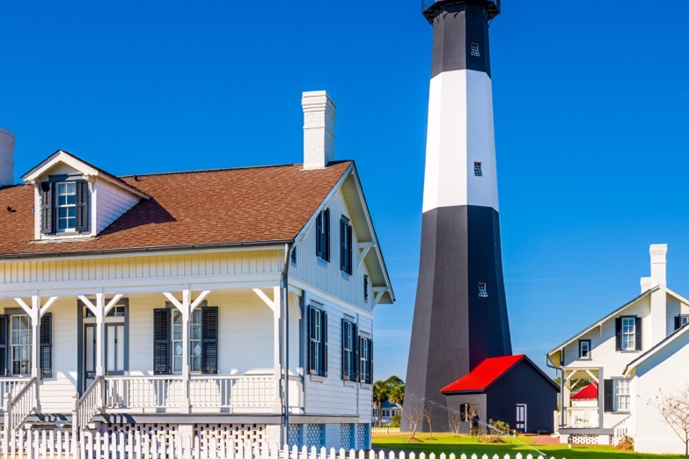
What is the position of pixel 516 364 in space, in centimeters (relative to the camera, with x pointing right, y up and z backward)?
(677, -534, -4367)

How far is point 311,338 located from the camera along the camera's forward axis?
76.8ft

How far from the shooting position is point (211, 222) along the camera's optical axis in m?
22.3

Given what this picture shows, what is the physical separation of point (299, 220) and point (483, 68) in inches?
925

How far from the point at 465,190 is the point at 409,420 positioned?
32.3ft

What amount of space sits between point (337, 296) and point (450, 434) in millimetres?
18929

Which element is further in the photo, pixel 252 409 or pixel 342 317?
pixel 342 317

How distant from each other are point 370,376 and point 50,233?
10.1 meters

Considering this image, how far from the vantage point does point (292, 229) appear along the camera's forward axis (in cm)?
2116

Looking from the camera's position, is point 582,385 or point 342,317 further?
point 582,385

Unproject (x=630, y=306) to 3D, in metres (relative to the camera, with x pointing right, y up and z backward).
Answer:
(11.22, -3.01, -43.47)

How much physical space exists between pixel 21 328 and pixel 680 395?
62.1 feet

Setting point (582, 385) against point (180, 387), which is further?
point (582, 385)

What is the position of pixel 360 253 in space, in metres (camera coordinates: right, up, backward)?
(0.40, -0.62, -28.13)

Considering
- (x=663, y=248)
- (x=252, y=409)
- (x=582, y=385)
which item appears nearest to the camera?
(x=252, y=409)

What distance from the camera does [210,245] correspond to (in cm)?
2103

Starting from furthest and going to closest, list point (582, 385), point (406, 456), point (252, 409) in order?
point (582, 385) → point (406, 456) → point (252, 409)

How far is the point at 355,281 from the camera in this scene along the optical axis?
2769 centimetres

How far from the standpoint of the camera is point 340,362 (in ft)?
85.3

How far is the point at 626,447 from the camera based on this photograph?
34.9 m

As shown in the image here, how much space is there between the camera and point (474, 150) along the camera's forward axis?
141ft

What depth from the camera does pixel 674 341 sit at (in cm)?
3224

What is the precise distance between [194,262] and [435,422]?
2483 centimetres
